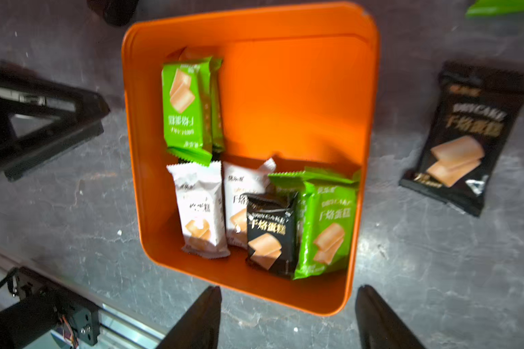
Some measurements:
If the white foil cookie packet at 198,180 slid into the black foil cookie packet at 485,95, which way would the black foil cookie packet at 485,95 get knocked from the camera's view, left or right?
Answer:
right
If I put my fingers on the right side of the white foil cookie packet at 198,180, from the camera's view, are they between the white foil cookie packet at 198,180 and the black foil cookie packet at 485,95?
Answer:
yes
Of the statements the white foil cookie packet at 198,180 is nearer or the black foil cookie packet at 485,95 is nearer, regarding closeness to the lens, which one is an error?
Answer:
the white foil cookie packet is nearer
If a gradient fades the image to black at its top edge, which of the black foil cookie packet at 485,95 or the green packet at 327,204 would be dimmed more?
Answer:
the black foil cookie packet
